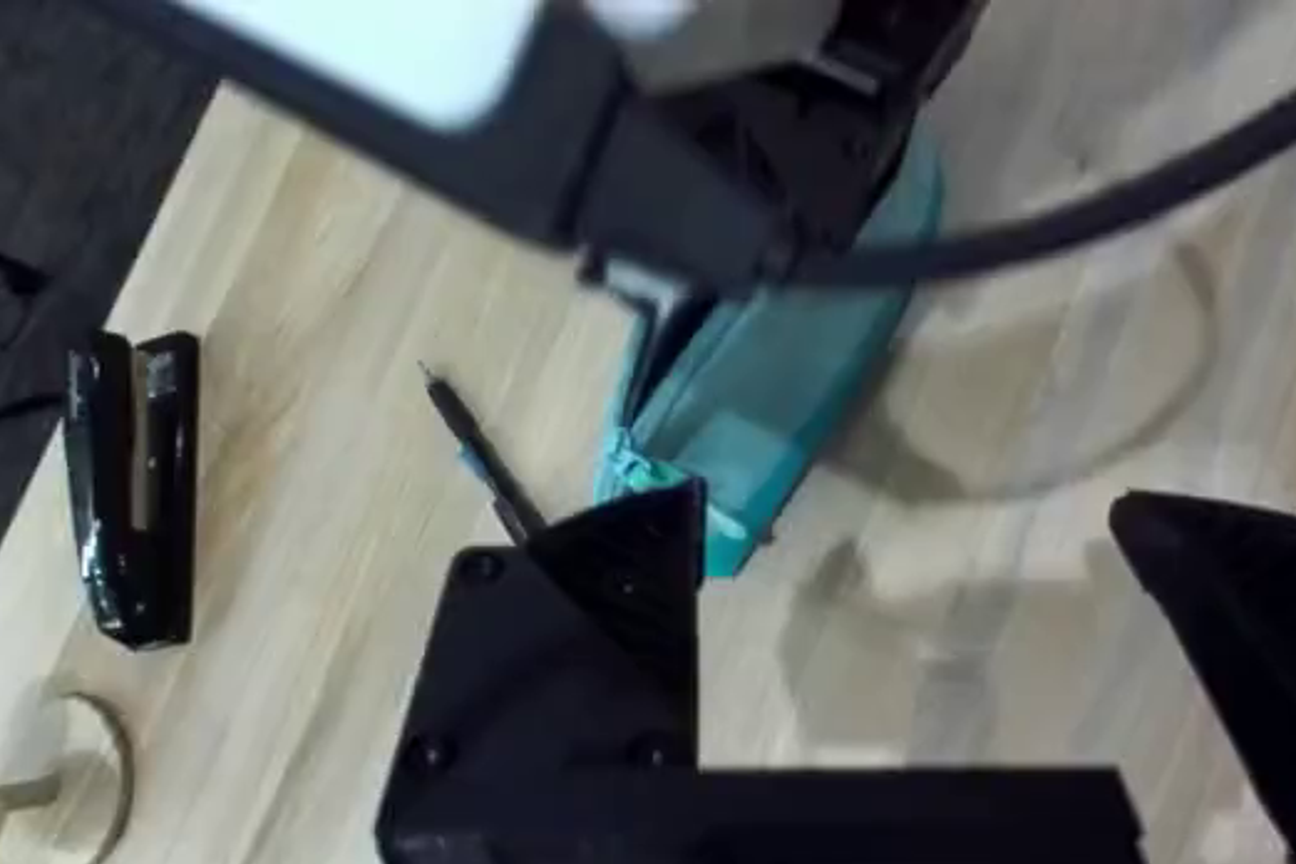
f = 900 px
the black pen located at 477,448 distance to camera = 0.463 metres
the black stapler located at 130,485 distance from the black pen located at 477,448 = 0.205 metres
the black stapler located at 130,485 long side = 0.167 metres
